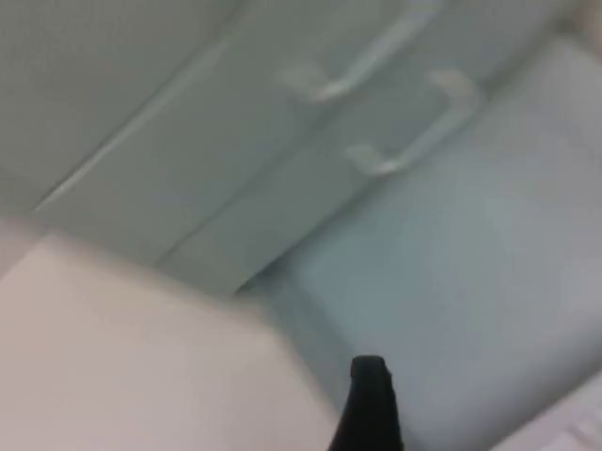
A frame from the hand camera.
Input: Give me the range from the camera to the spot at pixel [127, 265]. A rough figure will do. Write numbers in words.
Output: twenty-nine centimetres
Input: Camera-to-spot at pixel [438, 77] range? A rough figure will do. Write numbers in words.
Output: thirty-one centimetres
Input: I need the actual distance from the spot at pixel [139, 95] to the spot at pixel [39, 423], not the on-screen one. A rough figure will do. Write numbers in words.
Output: forty-one centimetres
